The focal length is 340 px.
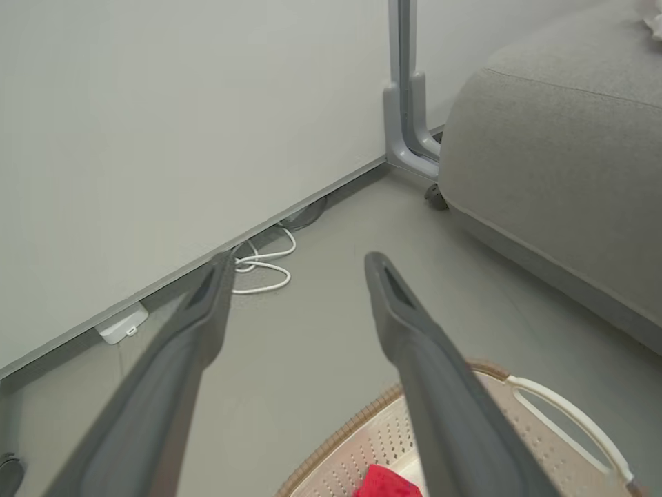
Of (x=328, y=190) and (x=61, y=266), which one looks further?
(x=328, y=190)

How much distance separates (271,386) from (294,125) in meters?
0.475

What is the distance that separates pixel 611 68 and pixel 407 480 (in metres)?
0.521

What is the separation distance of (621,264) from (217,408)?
586mm

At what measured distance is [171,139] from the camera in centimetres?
52.6

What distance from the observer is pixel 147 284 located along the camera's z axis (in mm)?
638

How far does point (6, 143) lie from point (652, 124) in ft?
2.461

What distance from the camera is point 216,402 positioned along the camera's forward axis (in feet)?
1.774

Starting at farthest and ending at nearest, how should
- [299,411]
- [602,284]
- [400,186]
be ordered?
[400,186], [299,411], [602,284]

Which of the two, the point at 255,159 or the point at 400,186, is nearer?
the point at 255,159

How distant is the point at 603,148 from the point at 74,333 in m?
0.855

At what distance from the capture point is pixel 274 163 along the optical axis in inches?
26.11

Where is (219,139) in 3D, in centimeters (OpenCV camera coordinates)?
(-19.5, -19.2, 57.4)

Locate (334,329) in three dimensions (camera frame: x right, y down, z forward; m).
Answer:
(0.007, 0.144, 0.606)

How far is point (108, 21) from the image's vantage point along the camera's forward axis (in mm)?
403

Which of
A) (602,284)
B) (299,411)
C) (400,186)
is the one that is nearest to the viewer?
(602,284)

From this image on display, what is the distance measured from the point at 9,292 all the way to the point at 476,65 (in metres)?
1.090

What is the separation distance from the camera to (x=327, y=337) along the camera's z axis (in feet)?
1.961

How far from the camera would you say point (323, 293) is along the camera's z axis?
2.181 ft

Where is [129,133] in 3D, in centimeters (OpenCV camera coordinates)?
(-30.7, -17.5, 48.6)

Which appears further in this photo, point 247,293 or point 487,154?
point 247,293

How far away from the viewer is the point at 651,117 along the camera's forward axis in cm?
32.8

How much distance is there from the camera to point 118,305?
62.8 cm
